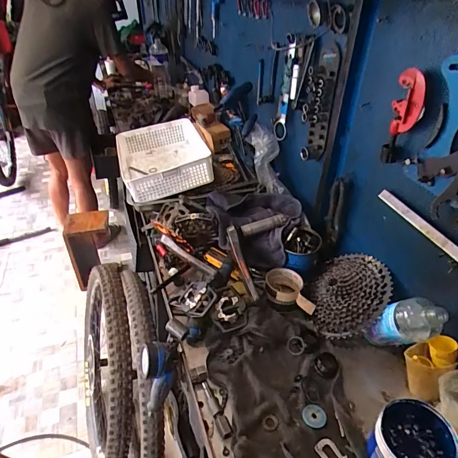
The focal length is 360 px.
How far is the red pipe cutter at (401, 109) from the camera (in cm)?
59.0
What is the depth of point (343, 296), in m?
0.702
